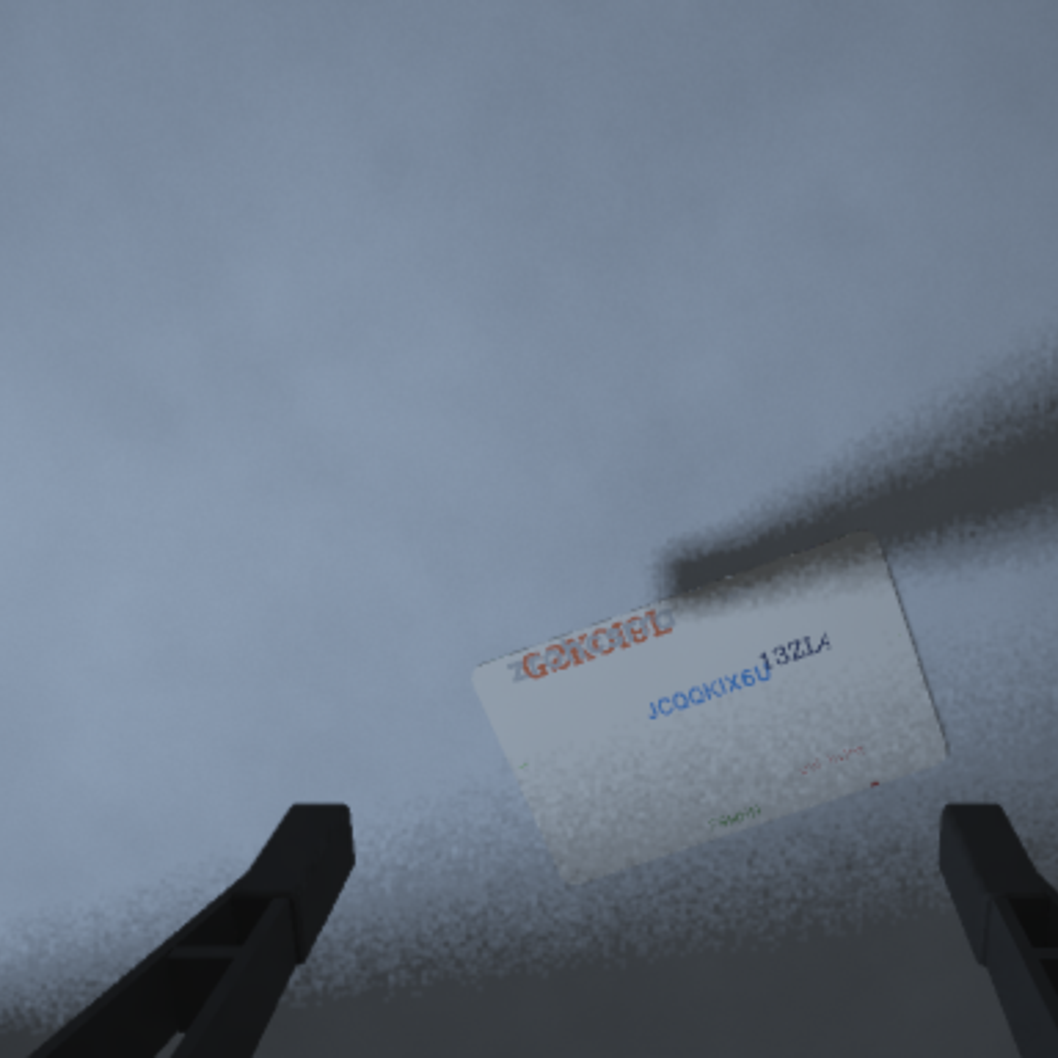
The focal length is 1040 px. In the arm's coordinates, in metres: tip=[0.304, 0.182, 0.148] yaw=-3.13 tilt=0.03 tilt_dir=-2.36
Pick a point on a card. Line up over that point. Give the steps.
Card: pixel (714, 709)
Spot straight below the gripper: (651, 650)
Gap right in the image ≈ 0.014 m
Gap up in the image ≈ -0.013 m
Image right, in the arm's axes = (cos(yaw), sin(yaw)) = (cos(-3.13), sin(-3.13)) = (-1.000, -0.012)
Image up, in the arm's axes = (-sin(yaw), cos(yaw)) = (0.012, -1.000)
Move = gap right · image right + gap up · image up = 0.014 · (-1.000, -0.012) + (-0.013) · (0.012, -1.000) = (-0.014, 0.013) m
New position = tip + move = (0.304, 0.182) + (-0.014, 0.013) = (0.290, 0.195) m
Distance to move = √((-0.014)² + 0.013²) = 0.019 m
Already lined up (within 0.02 m)? 0.019 < 0.02, so yes
